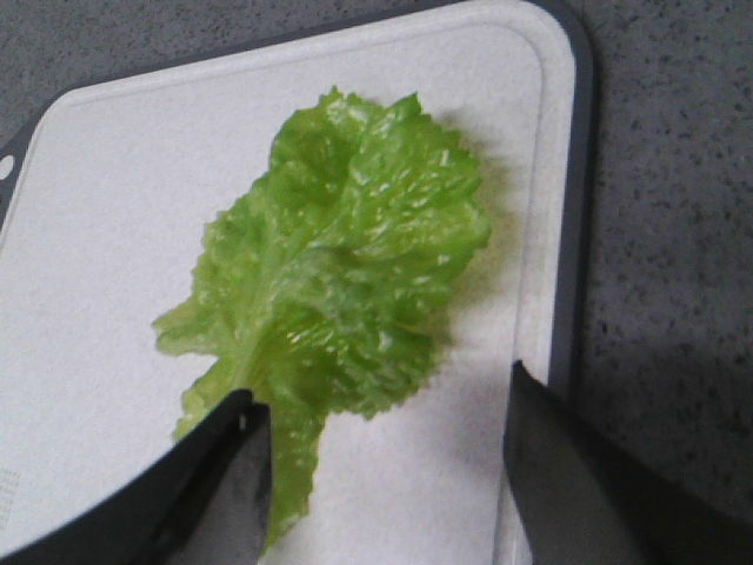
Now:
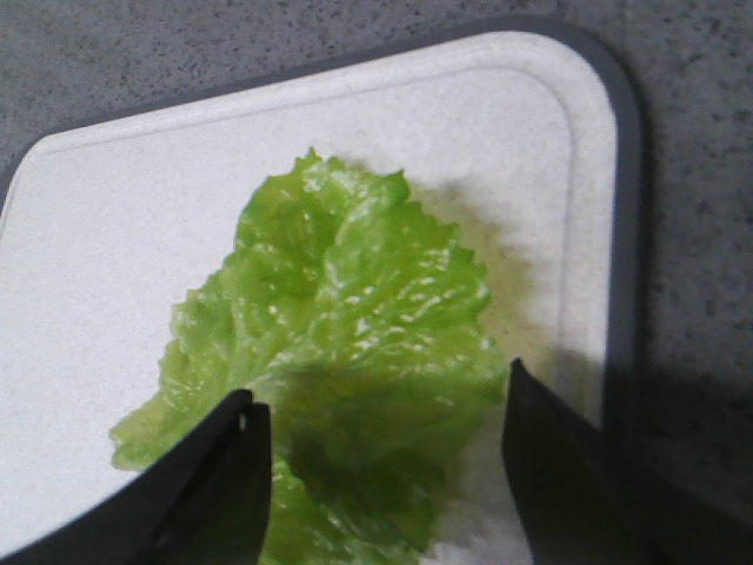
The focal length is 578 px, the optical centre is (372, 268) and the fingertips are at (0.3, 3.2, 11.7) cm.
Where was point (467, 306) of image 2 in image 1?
[463, 189]
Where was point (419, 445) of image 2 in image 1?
[425, 292]
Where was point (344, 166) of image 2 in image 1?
[360, 101]
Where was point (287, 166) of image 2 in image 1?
[313, 102]
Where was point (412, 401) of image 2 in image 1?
[416, 263]
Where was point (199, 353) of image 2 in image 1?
[230, 259]
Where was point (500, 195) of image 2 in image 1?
[487, 120]
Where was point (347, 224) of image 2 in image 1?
[369, 137]
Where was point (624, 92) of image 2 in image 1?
[582, 42]
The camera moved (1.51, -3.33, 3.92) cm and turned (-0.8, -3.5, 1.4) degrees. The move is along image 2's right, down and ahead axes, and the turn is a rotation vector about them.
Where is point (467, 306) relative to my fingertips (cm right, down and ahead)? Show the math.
In image 1: (463, 189)
Lens distortion: small
Corrected for the turn = (463, 189) rotated by (0.8, 3.5, -1.4) degrees = (498, 177)
Parallax in y = 177 − 306 = -129 px
Pixels from centre = 177 − 268 = -91 px
Depth = (focal length × move down − pixels from centre × move ahead) ÷ parallax = (578 × (-3.33) − (-91) × 3.92) ÷ (-129) = (-1924.74 − (-356.72)) ÷ (-129) = -1568.02 ÷ (-129) = 12.2 cm
Right of the camera = (x − centre x) × depth ÷ focal length = (467 − 372) × 12.2 ÷ 578 = 2.0 cm
Down from the camera = (y − centre y) × depth ÷ focal length = (306 − 268) × 12.2 ÷ 578 = 0.8 cm
From the fingertips = (right, down, depth) − fingertips = (2.0, 0.8, 12.2) − (0.3, 3.2, 11.7) = (1.7, -2.4, 0.5) cm
Between the fingers? no
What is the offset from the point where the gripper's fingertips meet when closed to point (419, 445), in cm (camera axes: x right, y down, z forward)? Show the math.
In image 1: (425, 292)
Lens distortion: small
Corrected for the turn = (425, 292) rotated by (0.8, 3.5, -1.4) degrees = (461, 282)
Parallax in y = 282 − 445 = -163 px
Pixels from centre = 282 − 268 = 14 px
Depth = (focal length × move down − pixels from centre × move ahead) ÷ parallax = (578 × (-3.33) − 14 × 3.92) ÷ (-163) = (-1924.74 − 54.88) ÷ (-163) = -1979.62 ÷ (-163) = 12.1 cm
Right of the camera = (x − centre x) × depth ÷ focal length = (419 − 372) × 12.1 ÷ 578 = 1.0 cm
Down from the camera = (y − centre y) × depth ÷ focal length = (445 − 268) × 12.1 ÷ 578 = 3.7 cm
From the fingertips = (right, down, depth) − fingertips = (1.0, 3.7, 12.1) − (0.3, 3.2, 11.7) = (0.7, 0.5, 0.4) cm
Between the fingers? yes
